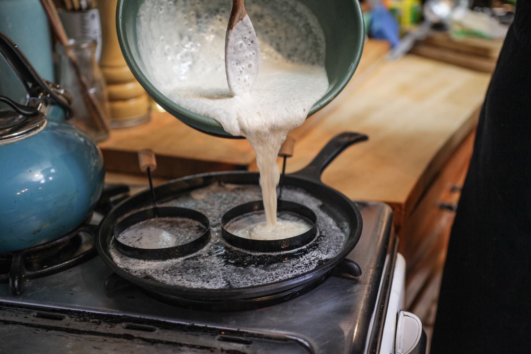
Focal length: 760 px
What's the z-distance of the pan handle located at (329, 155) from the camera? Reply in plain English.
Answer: Depth: 0.966 metres.
